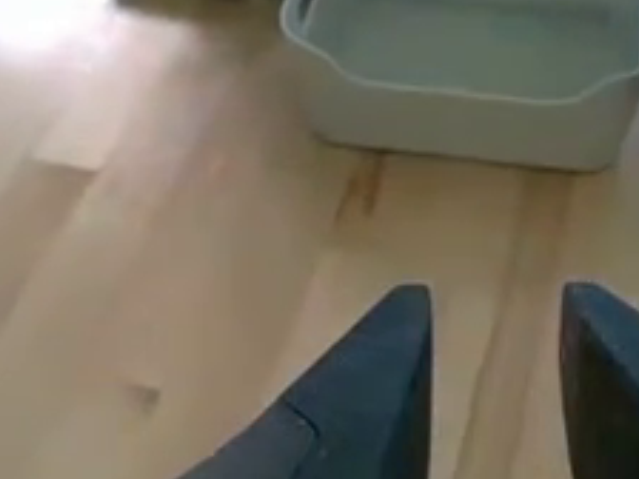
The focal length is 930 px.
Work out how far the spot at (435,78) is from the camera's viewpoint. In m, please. It's about 0.550 m away.
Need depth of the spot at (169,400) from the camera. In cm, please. About 44.4 cm.
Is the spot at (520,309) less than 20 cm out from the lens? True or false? false
